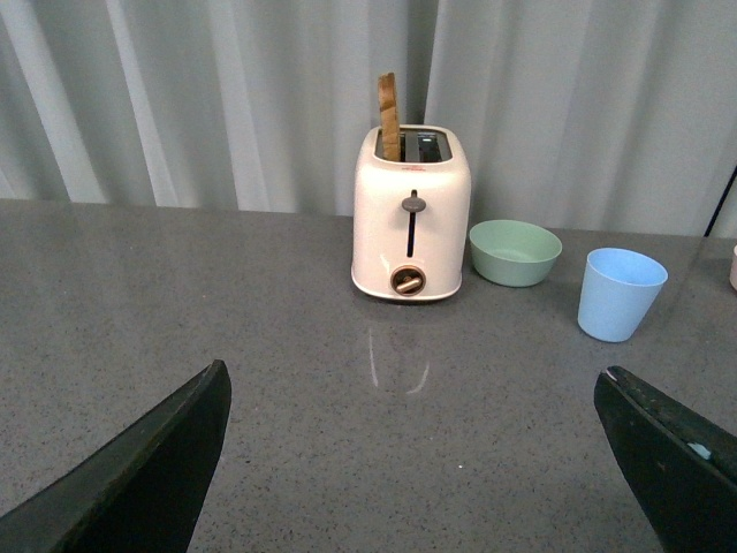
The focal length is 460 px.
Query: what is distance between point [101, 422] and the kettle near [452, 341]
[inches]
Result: No kettle in this image
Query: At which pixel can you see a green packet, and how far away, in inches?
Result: Not in the image
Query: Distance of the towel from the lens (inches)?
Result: Not in frame
